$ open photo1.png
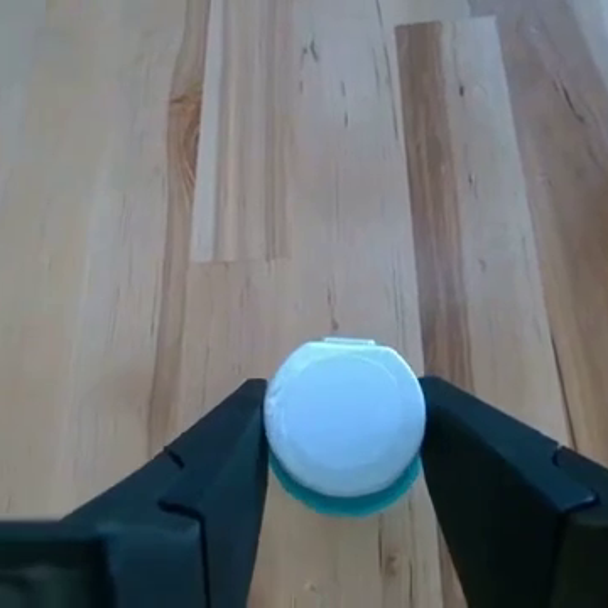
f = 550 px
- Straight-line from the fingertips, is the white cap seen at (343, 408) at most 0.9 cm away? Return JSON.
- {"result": false}
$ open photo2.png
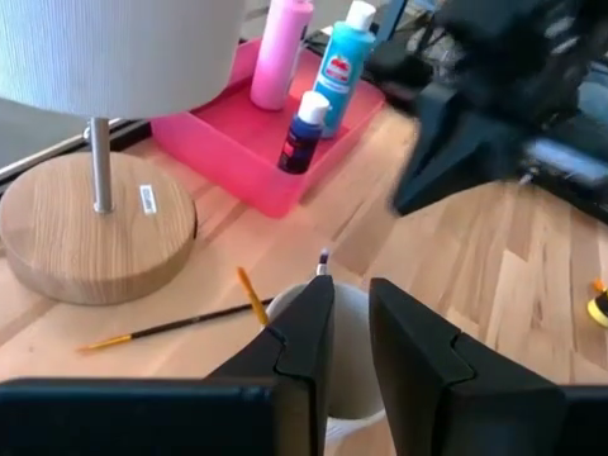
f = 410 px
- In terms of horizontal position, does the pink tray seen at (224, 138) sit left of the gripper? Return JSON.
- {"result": true}
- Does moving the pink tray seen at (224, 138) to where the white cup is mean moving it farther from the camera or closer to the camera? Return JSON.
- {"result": "closer"}
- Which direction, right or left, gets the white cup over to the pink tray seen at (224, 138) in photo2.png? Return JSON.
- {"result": "left"}
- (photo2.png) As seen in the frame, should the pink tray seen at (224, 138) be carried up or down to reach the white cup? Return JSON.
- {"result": "down"}
